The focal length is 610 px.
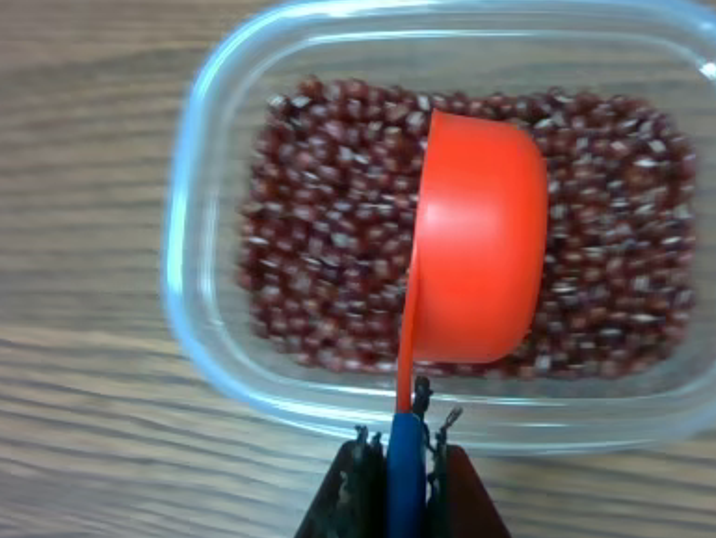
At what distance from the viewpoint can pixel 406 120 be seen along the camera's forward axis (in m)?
0.19

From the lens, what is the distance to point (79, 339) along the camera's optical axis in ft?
0.81

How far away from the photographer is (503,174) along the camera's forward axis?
4.91 inches

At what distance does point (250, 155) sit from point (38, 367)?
0.434 feet

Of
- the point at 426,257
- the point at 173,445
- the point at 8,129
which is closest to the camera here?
the point at 426,257

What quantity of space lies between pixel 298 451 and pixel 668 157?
0.525ft

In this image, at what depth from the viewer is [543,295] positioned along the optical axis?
0.19 metres

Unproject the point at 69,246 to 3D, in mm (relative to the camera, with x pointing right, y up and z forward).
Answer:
(-114, 9, 255)

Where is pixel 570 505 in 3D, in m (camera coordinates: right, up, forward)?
(0.072, -0.080, 0.200)

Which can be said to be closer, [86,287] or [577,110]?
[577,110]

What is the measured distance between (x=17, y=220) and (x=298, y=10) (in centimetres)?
16.5

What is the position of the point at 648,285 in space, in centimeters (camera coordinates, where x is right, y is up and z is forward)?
(8.8, -0.5, 17.6)

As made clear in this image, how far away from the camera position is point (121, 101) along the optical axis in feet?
0.86

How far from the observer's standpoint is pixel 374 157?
0.621ft

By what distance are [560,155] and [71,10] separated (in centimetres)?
22.2

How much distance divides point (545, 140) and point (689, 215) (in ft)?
0.16

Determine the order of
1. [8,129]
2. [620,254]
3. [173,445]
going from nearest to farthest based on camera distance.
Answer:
[620,254]
[173,445]
[8,129]

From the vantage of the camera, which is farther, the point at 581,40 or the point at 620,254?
the point at 620,254

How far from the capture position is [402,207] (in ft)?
0.61

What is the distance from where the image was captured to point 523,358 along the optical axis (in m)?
0.18

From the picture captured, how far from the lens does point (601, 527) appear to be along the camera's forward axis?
197 millimetres

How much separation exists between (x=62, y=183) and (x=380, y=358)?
16.1 centimetres

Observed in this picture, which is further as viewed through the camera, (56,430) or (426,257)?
(56,430)
